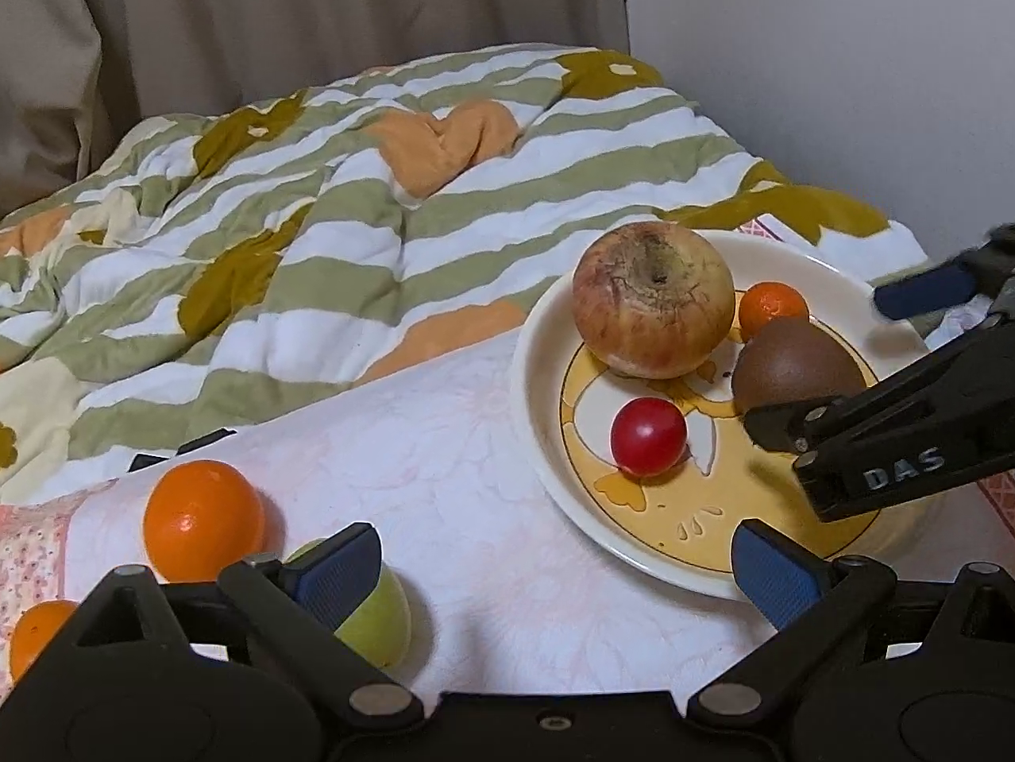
If a bug swapped left and right in a detector, which object would it wrongly call the left one, the small orange fruit at (x=206, y=516) or the small red fruit at (x=647, y=431)?
a: the small orange fruit
b: the small red fruit
=> b: the small red fruit
From the camera's view, to catch the small red fruit at (x=647, y=431) before it topples sideways into the small orange fruit at (x=206, y=516), put the support on its left or right side?
a: right
b: left
=> b: left
